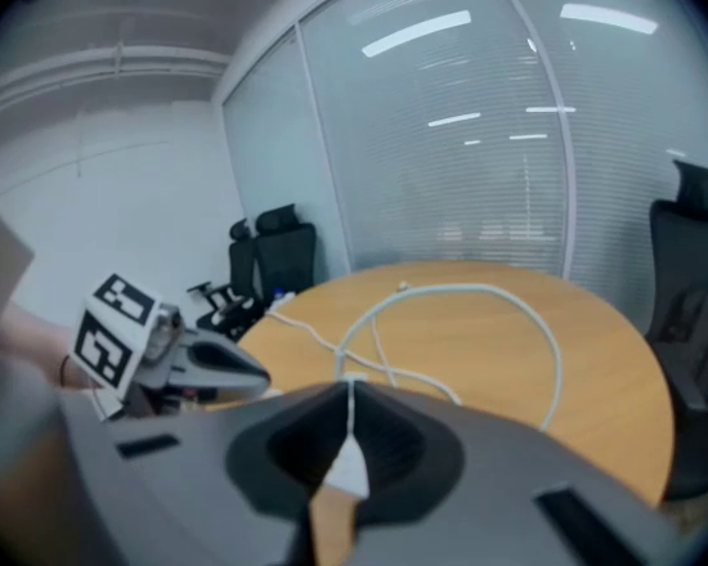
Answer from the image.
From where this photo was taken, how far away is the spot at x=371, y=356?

About 0.349 metres.

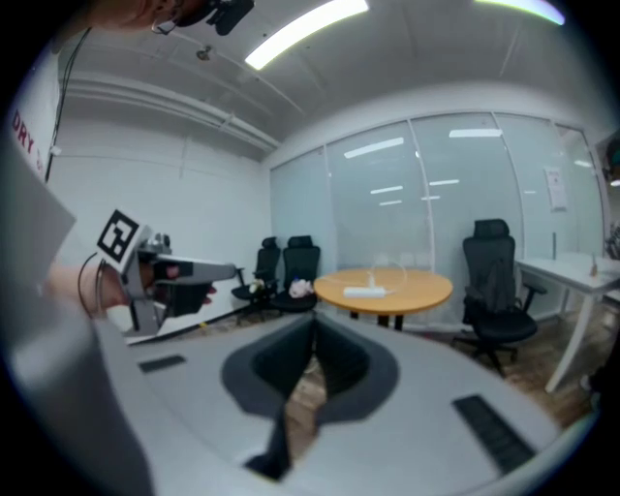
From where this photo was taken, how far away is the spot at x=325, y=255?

About 1.863 metres.

